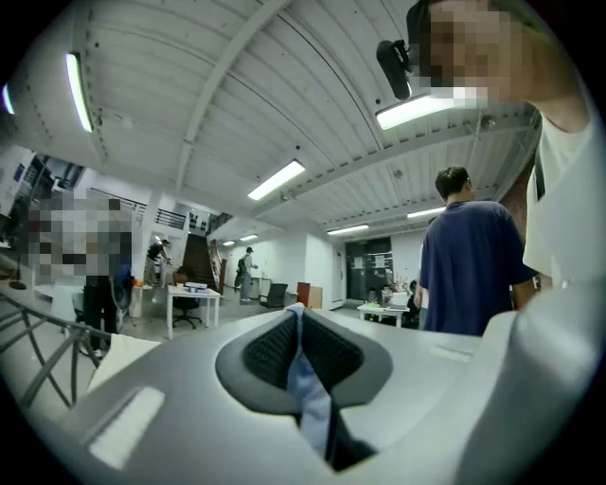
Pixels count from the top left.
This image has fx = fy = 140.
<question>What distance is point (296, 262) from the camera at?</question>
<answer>around 4.15 meters</answer>
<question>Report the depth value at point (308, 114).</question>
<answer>around 1.34 meters</answer>
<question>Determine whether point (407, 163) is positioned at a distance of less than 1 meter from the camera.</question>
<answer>no</answer>
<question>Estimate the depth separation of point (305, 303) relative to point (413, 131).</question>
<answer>around 2.24 meters</answer>
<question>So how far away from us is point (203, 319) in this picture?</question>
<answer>around 2.55 meters</answer>
